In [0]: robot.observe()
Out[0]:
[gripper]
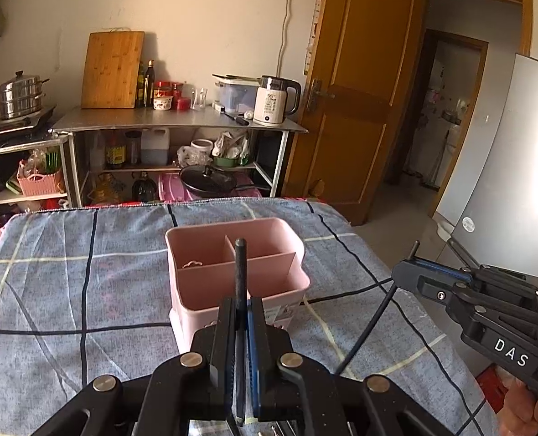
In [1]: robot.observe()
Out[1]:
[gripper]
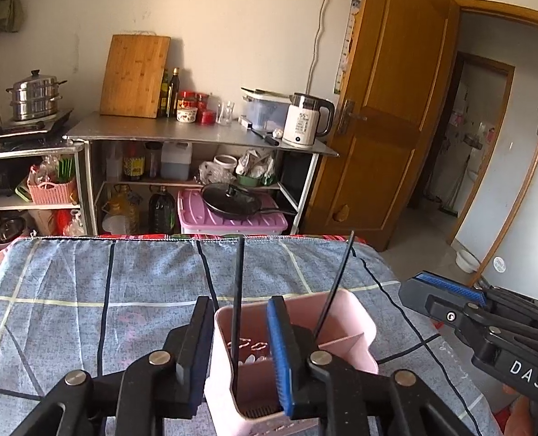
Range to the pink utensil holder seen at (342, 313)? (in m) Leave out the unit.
0.281
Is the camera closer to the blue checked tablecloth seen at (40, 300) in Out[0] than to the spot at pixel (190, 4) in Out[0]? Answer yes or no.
yes
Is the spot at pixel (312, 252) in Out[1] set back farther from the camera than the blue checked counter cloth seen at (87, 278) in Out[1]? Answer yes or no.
yes
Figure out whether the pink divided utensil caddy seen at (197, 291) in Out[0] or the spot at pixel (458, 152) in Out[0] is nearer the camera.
pink divided utensil caddy seen at (197, 291) in Out[0]
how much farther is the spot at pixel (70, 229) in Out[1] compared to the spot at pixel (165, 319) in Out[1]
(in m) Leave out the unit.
0.797
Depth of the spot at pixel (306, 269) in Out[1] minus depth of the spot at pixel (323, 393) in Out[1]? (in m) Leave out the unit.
0.451
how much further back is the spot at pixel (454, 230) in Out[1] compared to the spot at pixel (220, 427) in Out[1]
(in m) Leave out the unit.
2.280
